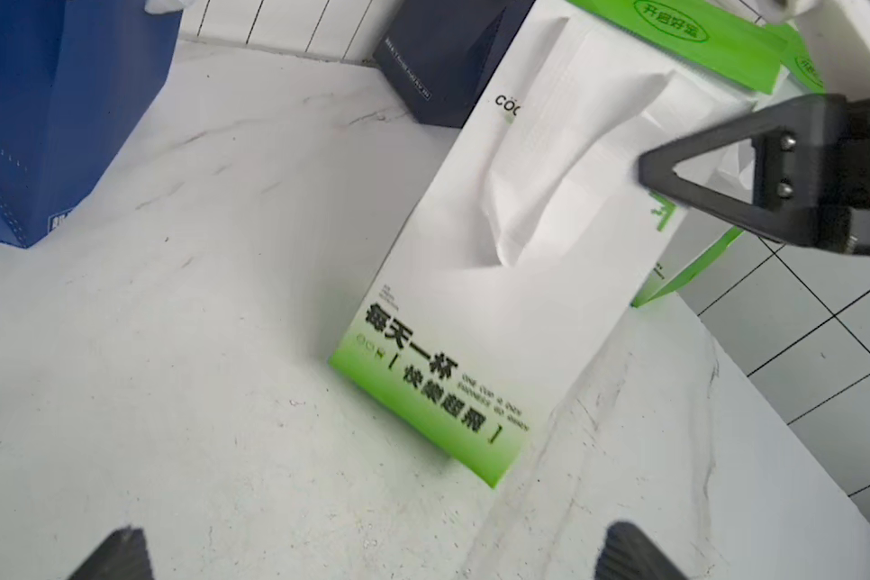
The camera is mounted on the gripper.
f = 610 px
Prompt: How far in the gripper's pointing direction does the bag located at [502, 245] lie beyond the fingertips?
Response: 8.8 inches from the fingertips.

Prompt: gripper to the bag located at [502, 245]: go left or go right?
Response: For the bag located at [502, 245], it's right.

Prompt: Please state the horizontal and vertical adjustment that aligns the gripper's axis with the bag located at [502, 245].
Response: You'd move 3.3 inches right and 3.1 inches down.

